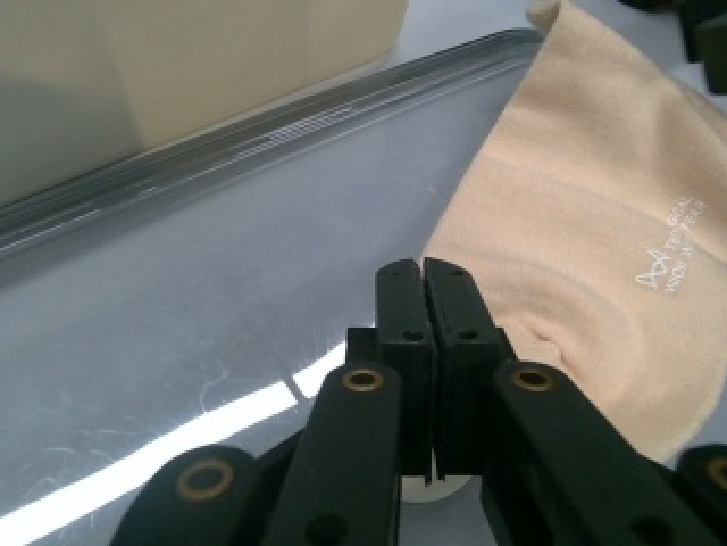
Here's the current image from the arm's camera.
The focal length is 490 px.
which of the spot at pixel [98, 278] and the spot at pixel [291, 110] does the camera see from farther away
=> spot at pixel [291, 110]
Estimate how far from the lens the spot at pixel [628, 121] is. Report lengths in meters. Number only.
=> 0.146
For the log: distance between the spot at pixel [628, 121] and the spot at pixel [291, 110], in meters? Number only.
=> 0.105
